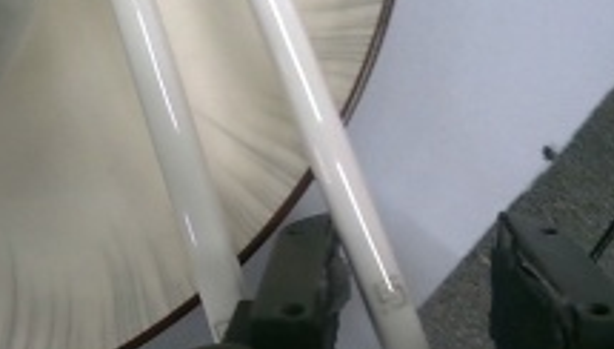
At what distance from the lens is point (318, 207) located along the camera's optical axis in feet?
0.439

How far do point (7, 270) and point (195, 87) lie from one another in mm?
49

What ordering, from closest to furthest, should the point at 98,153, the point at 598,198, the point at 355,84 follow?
the point at 355,84 < the point at 98,153 < the point at 598,198

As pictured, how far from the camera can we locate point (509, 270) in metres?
0.090

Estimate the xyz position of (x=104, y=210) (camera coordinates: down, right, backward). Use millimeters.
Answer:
(7, -38, -122)

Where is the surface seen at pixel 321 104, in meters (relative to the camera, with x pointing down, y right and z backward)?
(-0.012, 0.003, -0.107)

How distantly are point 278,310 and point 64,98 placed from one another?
0.236 ft

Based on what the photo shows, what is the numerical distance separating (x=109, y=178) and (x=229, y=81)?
0.097 ft

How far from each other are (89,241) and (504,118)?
0.296 ft

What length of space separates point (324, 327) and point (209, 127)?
60 millimetres

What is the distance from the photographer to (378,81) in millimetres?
136

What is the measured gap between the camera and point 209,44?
0.126 meters

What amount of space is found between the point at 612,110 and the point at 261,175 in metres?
0.839

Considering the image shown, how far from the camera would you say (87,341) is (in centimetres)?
10.7

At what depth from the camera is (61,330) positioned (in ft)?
0.362

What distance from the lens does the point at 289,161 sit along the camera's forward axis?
0.102m

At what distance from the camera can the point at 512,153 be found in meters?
0.137

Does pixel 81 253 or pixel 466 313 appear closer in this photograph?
pixel 81 253

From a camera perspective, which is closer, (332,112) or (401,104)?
(332,112)

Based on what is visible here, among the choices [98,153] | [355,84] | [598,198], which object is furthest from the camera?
[598,198]

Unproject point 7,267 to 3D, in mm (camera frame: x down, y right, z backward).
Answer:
(18, -56, -121)

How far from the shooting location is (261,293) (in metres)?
0.079

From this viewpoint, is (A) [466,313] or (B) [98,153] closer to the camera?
(B) [98,153]
